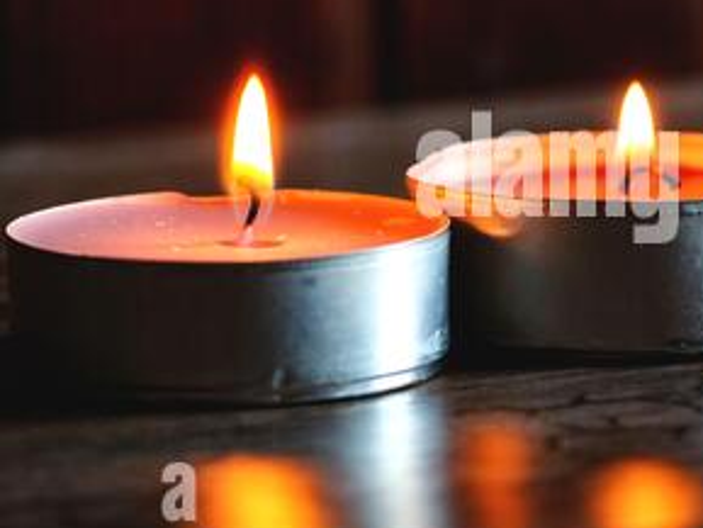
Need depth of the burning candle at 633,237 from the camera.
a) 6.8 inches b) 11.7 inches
b) 11.7 inches
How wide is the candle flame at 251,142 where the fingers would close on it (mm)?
3 millimetres.
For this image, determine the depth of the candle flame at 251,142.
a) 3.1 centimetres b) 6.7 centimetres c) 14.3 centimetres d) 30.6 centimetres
d) 30.6 centimetres
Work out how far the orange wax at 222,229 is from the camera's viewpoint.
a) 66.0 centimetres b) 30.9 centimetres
b) 30.9 centimetres
